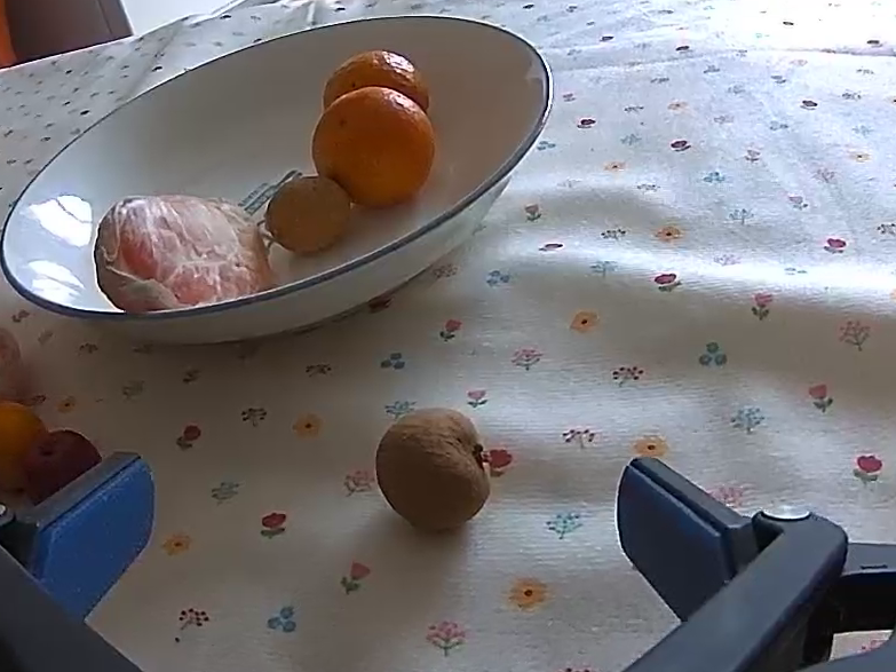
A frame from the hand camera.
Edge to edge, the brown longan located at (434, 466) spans 2.5 centimeters.
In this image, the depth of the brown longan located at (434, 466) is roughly 18.3 centimeters.
